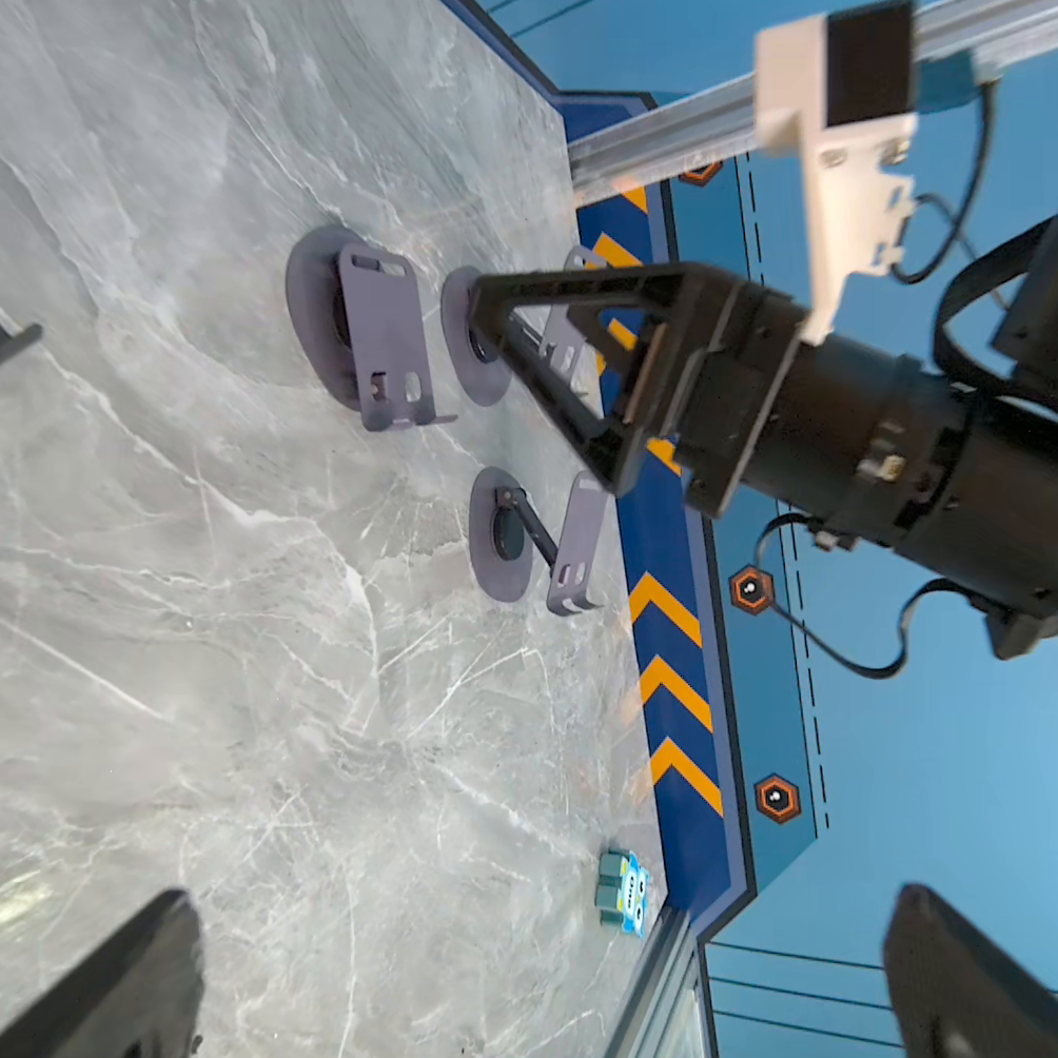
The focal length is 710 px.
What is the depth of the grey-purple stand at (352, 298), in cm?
33.3
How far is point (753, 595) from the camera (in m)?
0.68
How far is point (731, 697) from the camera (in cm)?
70.2
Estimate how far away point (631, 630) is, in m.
0.67
